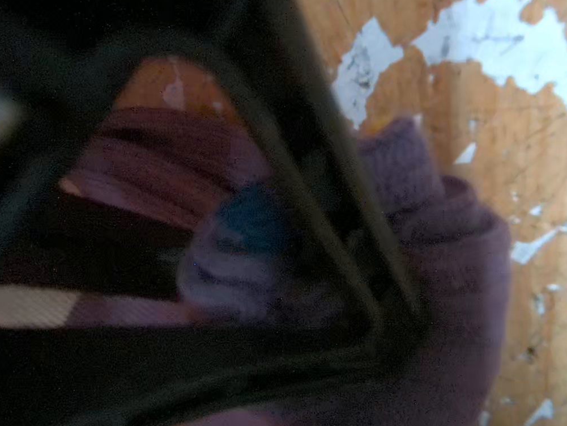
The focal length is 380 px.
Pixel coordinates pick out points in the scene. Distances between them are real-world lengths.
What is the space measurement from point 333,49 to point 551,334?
7.8cm

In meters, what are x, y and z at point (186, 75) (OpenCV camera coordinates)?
(-0.027, -0.038, 0.124)

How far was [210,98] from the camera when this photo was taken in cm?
12.0

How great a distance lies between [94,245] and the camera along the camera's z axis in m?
0.07

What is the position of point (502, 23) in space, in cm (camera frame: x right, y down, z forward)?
(4.2, -3.5, 6.6)

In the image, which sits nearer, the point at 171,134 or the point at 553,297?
the point at 553,297

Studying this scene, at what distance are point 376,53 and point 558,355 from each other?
0.245 ft

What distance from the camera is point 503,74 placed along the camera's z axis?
68mm

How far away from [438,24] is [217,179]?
66mm

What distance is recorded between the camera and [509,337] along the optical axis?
0.08m

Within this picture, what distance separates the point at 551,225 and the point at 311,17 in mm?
71

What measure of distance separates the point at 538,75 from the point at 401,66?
2.9 cm

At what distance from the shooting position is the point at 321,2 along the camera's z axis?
0.09 meters

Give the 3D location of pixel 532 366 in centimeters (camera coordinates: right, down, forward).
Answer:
(5.6, 3.3, 7.5)

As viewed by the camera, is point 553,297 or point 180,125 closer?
point 553,297

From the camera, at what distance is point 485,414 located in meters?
0.09

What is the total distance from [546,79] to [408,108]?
0.094ft

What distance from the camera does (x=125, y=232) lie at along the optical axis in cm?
7.8

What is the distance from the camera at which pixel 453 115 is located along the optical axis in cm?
7.5

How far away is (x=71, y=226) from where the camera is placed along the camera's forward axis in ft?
0.25
